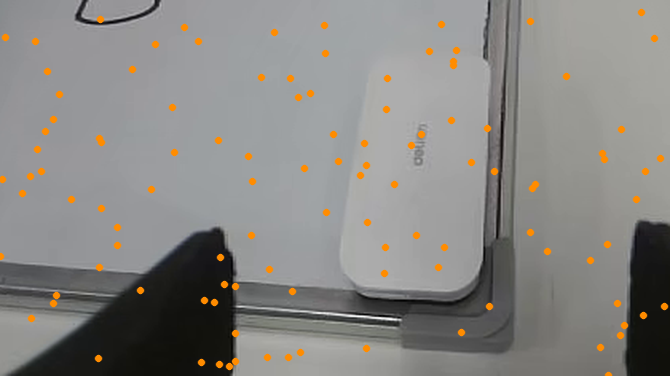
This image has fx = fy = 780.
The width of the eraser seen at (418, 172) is 2.5 inches.
